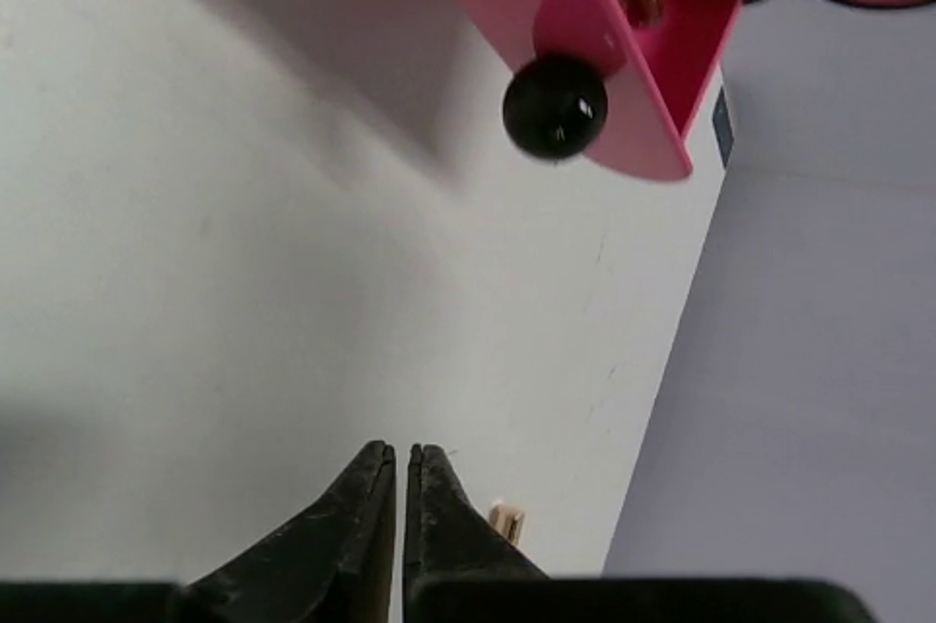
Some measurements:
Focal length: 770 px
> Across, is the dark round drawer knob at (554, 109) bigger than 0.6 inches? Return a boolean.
True
